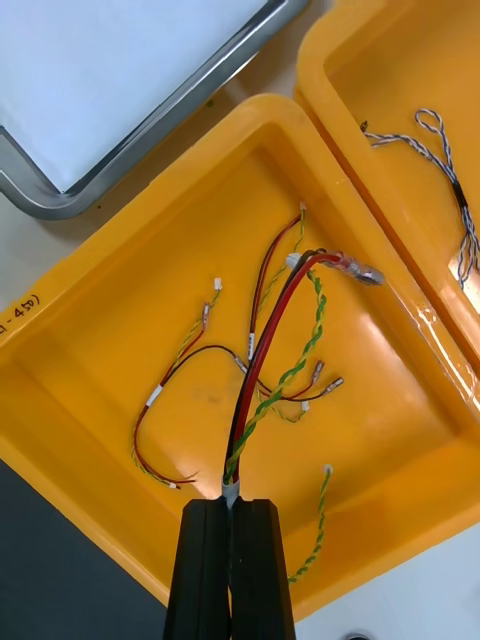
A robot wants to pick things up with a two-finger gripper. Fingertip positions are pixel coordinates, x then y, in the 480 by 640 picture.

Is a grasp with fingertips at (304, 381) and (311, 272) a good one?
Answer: Yes

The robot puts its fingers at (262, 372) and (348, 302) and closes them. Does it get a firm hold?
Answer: Yes

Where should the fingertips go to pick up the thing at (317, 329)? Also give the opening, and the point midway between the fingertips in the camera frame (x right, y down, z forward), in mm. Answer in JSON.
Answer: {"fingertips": [[297, 374], [323, 274]], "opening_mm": 85, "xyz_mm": [62, 5, 313]}

